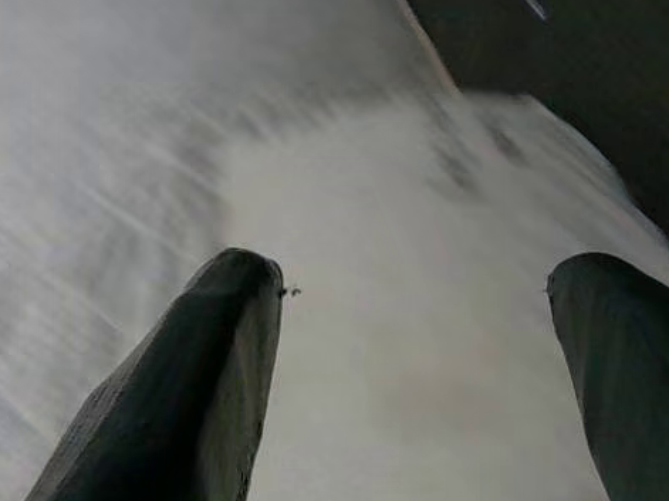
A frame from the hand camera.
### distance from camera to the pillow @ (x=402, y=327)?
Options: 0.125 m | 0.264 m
0.264 m

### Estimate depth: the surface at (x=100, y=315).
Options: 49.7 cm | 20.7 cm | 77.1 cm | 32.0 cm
49.7 cm

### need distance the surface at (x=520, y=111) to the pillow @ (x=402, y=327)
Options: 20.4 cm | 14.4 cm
20.4 cm

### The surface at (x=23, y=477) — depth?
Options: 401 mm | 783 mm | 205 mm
401 mm

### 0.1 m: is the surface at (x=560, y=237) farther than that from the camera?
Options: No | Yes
Yes

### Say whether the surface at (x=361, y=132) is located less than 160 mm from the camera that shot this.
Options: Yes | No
No

